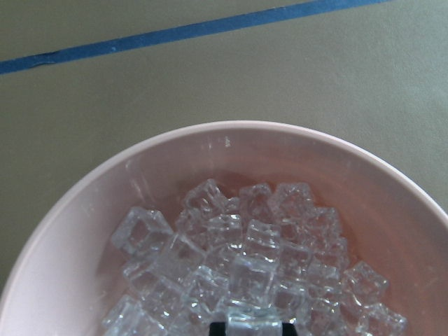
How wide is the ice at (143, 231), so I know how far to open the claw, in centimeters? 2.7 centimeters.
Not the pixel distance, the real one: how far is the pink bowl at (64, 283) from the ice at (143, 231), in centimeters? 4.7 centimeters.
Could you check which is nearer to the camera, the ice at (143, 231) or the pink bowl? The pink bowl.
